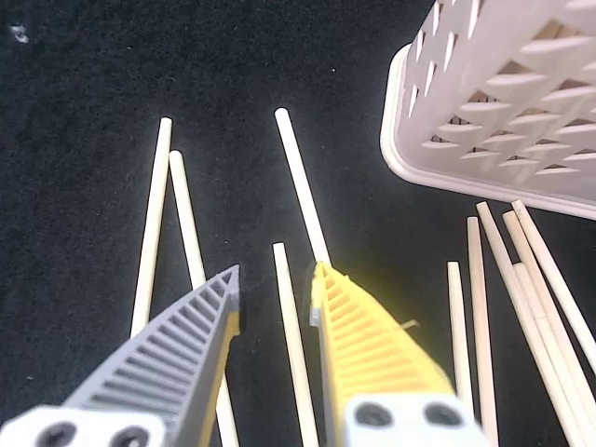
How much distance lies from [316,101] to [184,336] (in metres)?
0.131

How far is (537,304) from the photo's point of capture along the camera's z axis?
17.7 cm

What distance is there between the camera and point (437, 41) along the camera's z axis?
0.493ft

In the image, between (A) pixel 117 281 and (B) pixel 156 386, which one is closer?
(B) pixel 156 386

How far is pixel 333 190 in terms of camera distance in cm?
18.4

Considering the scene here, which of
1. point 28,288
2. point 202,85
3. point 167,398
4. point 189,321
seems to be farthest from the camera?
point 202,85

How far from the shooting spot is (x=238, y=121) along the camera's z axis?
188 millimetres

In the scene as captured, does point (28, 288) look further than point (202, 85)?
No

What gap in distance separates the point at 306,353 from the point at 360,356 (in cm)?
7.5

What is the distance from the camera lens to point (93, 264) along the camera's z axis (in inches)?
6.63

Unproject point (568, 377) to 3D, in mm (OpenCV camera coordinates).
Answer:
(114, 65, 172)

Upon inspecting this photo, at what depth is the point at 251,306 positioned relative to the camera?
17.0 cm

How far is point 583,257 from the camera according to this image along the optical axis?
18.8 cm

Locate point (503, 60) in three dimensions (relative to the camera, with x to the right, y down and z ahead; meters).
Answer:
(0.057, -0.041, 0.113)

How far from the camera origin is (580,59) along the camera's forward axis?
0.343 ft

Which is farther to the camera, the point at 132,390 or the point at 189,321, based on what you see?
the point at 189,321

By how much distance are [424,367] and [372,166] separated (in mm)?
112

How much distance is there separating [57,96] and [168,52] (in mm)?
52

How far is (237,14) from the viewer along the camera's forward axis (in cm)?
20.1

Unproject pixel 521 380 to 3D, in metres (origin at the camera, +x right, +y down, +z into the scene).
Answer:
(0.095, 0.066, 0.172)

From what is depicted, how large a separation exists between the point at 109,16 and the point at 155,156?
0.073 meters

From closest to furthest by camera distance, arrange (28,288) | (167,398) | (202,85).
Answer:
(167,398) → (28,288) → (202,85)

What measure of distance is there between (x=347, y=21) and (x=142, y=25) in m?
0.097
